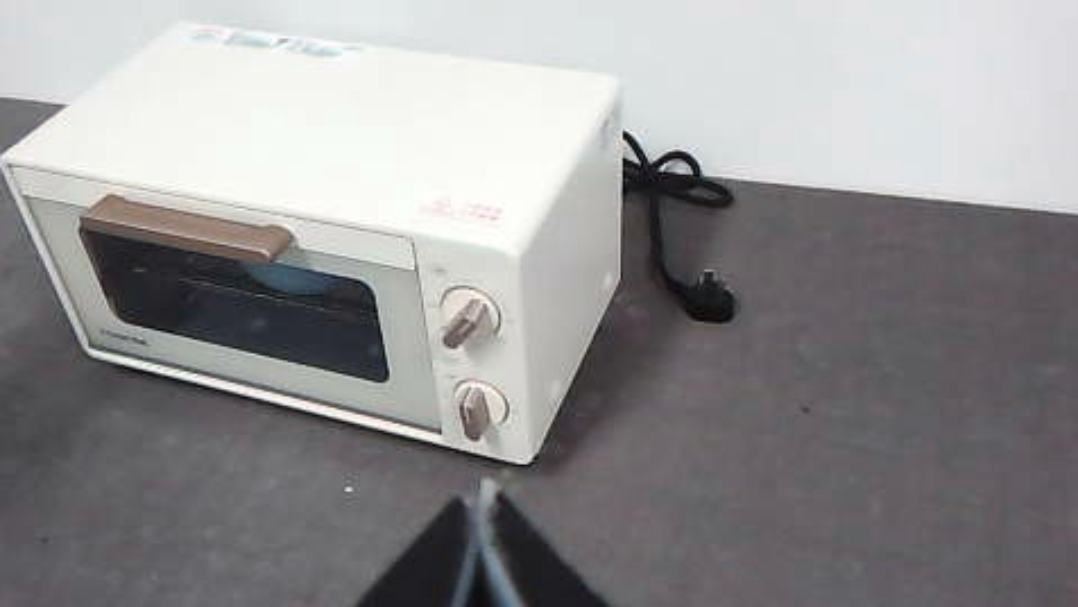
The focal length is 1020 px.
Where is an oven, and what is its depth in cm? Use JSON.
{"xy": [329, 232], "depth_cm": 59.0}
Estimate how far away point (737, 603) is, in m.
0.608
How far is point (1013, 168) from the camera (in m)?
0.864
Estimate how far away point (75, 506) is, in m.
0.692
